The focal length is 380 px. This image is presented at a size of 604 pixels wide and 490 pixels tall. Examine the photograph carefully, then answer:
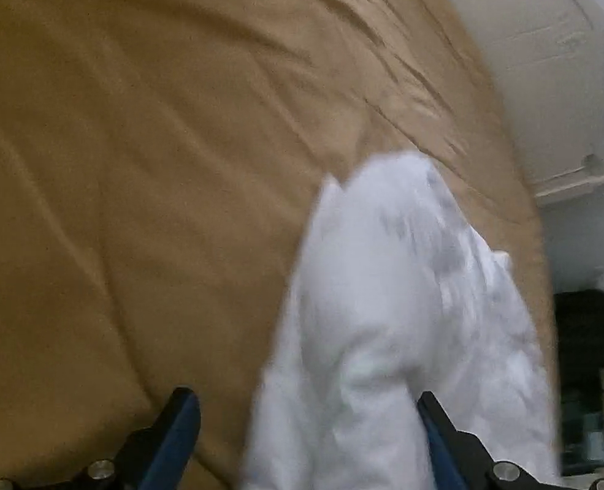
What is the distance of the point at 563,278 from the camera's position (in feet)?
5.797

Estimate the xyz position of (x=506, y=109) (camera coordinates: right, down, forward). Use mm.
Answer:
(860, -599, 1371)

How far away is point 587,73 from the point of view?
43.69 inches

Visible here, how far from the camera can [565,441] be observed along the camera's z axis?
1376mm

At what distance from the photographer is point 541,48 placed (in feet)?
3.730

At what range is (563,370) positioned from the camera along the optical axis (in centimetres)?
137.2

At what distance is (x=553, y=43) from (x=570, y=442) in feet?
6.079

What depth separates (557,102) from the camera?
125.4 centimetres

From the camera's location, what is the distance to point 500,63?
1.253 meters

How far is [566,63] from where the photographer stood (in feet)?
3.694

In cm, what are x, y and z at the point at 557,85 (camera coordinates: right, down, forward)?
(104.3, -70.0, 120.7)

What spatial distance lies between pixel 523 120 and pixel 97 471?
1.747 metres

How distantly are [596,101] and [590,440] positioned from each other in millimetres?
1608
